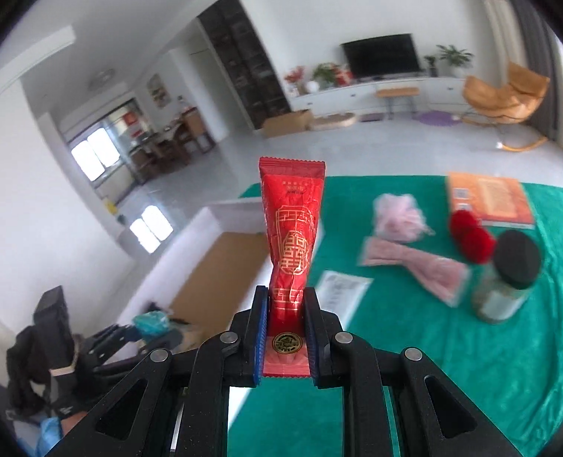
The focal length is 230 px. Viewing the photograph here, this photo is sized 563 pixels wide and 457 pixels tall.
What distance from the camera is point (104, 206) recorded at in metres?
2.572

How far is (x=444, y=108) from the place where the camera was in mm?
1814

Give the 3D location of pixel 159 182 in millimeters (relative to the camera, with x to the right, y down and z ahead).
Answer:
(-2306, -884, 3873)

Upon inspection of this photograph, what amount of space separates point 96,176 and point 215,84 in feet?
9.842

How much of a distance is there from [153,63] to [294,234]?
5175 millimetres

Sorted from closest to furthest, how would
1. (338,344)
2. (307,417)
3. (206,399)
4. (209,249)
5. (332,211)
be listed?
(206,399) < (338,344) < (307,417) < (332,211) < (209,249)

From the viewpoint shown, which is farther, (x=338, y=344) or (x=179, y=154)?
(x=179, y=154)

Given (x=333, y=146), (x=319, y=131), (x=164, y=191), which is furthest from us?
(x=164, y=191)

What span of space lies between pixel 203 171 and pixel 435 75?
3.309 meters

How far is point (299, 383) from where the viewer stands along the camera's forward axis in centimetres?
27.6

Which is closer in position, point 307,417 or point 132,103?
point 307,417

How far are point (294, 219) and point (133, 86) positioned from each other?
6022mm

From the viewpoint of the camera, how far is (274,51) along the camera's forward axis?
94.07 inches

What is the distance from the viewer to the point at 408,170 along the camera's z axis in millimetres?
1420

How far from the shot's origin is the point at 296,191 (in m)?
0.124

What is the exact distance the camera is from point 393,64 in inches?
74.76

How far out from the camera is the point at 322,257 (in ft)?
1.455

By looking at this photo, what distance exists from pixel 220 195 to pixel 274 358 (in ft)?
7.540

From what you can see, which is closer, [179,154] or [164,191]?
[164,191]

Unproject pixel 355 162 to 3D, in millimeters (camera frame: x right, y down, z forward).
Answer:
(599, -537, 1744)

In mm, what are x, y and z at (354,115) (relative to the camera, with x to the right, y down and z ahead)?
(855, -1337, 2391)

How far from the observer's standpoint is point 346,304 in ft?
1.090

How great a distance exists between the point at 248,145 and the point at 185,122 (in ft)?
5.095
